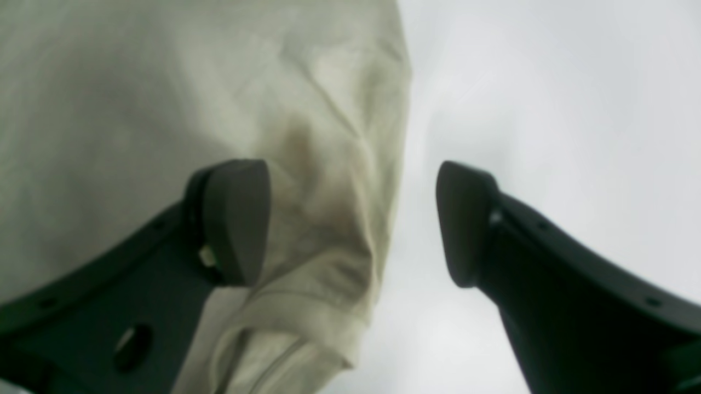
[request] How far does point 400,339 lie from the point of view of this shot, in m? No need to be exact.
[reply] 0.20 meters
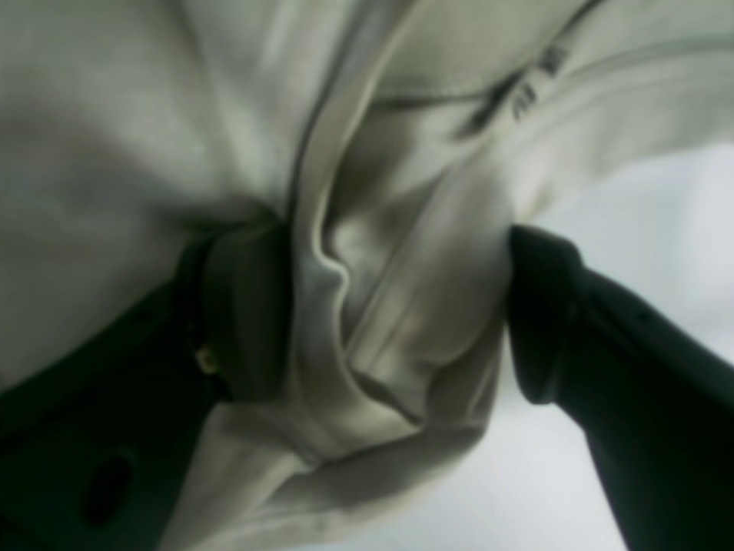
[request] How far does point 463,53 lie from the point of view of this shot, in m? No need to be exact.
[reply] 0.10 meters
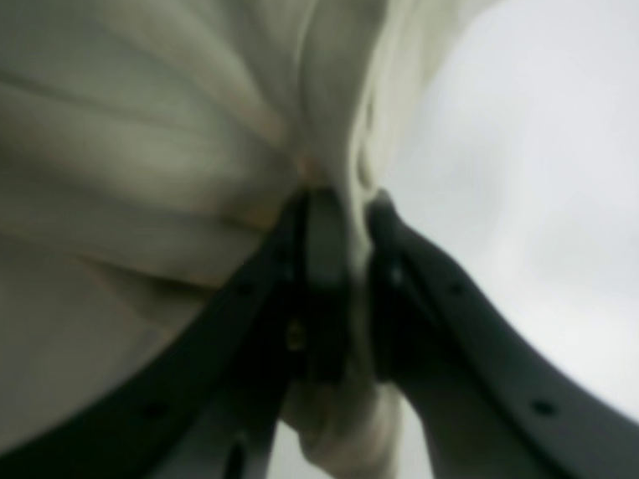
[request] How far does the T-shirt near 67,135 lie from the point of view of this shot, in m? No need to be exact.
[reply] 0.12 meters
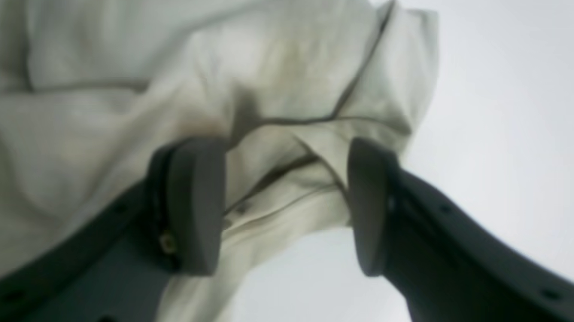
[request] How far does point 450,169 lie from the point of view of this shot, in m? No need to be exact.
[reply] 0.25 meters
